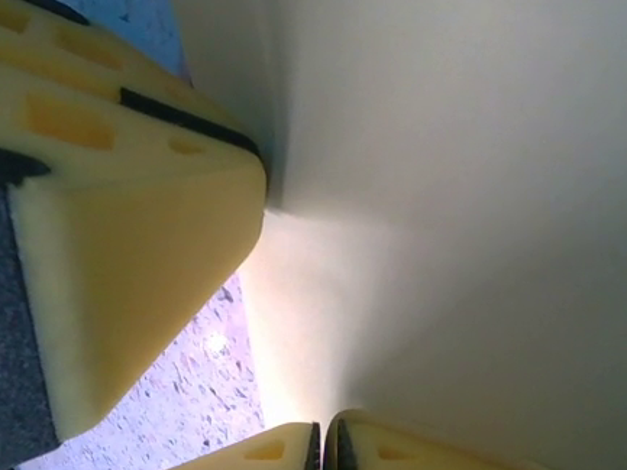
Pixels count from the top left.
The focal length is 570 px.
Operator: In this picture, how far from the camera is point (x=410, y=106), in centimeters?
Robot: 6.7 centimeters
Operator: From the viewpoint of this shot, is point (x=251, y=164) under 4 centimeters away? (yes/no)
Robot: no
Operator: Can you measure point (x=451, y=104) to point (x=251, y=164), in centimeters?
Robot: 2.8 centimeters
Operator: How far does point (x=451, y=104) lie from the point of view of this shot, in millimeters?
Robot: 63 millimeters
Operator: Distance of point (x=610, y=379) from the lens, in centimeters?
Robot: 6.0 centimeters
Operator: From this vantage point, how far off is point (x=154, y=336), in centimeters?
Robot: 7.1 centimeters
